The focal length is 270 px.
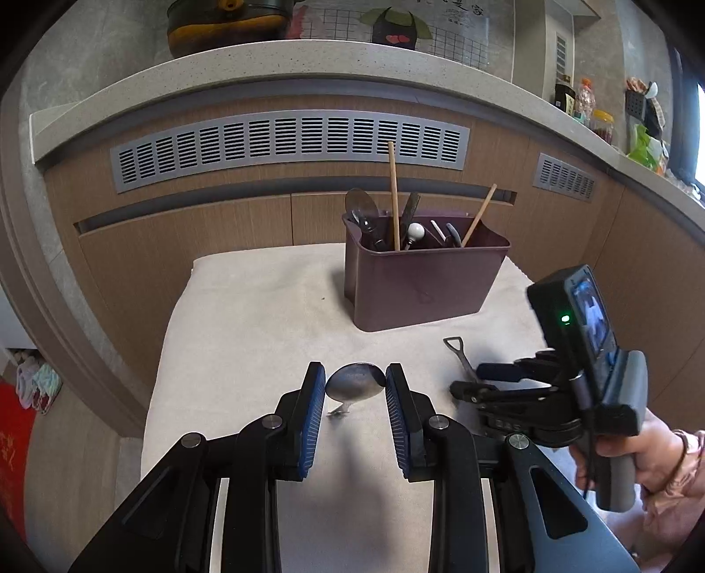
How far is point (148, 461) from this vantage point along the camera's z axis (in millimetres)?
158

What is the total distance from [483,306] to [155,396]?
1.384 ft

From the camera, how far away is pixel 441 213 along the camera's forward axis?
320 mm

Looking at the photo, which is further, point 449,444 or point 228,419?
point 228,419

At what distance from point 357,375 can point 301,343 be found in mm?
173

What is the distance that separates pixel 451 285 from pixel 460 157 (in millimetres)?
263

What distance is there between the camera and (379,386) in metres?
0.12

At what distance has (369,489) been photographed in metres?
0.17

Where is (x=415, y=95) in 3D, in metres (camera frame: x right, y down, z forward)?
(0.094, -0.306, 0.319)

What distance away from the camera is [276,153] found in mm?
341

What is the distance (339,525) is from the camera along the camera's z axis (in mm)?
147

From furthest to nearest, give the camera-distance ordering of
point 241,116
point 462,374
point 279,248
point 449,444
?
point 279,248 > point 241,116 > point 462,374 > point 449,444

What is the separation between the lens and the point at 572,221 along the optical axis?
1.758 feet

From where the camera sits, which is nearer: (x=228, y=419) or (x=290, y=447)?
(x=290, y=447)

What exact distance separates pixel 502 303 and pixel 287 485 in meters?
0.35

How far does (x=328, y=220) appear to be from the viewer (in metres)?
0.43

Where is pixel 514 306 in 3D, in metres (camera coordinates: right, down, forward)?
(0.236, 0.013, 0.347)

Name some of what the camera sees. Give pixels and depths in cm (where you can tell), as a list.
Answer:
- long grey vent grille [289, 143]: 33.7 cm
- yellow-and-dark pot [220, 22]
- green bag [644, 147]
- white cloth [247, 318]: 30.6 cm
- smaller grille [564, 178]: 44.8 cm
- pale speckled counter [273, 60]
